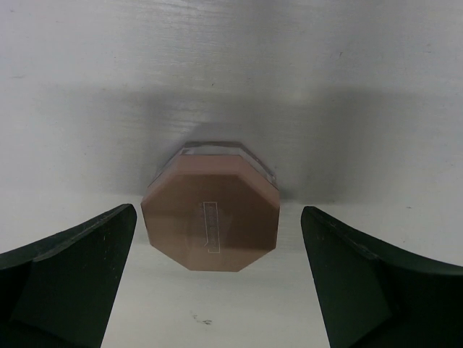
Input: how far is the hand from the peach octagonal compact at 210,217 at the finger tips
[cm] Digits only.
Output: 2.2
